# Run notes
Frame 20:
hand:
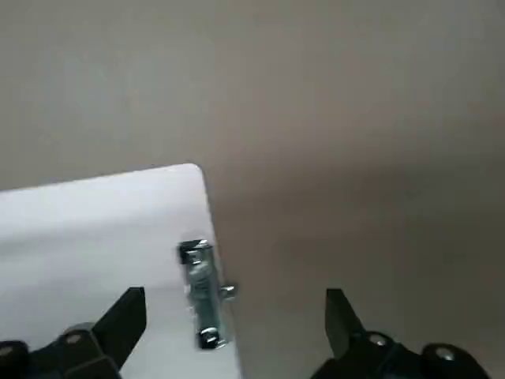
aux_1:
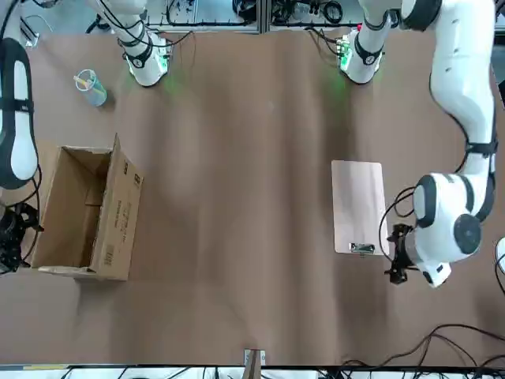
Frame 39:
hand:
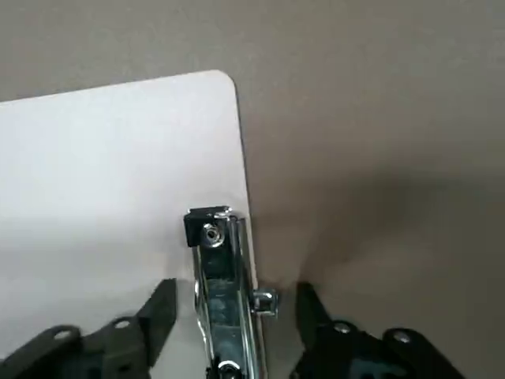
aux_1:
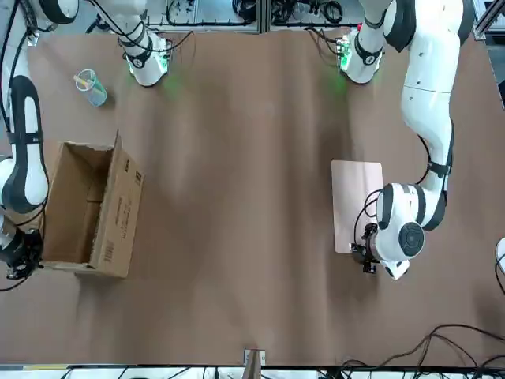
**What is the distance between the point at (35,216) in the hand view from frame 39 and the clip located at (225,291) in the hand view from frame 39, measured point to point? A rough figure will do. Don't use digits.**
four inches

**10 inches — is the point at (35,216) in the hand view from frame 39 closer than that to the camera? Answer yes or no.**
yes

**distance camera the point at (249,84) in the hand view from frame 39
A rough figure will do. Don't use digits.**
five inches

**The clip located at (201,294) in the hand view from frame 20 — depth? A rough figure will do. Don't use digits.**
ten inches

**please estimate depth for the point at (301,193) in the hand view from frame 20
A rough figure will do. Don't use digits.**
nine inches

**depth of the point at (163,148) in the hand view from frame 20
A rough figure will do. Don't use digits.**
nine inches

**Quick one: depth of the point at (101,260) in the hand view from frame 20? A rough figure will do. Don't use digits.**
ten inches

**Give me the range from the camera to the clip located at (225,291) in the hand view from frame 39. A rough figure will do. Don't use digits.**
six inches

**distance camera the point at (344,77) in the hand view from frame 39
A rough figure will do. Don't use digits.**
five inches

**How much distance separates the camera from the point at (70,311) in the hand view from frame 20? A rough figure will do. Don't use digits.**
ten inches

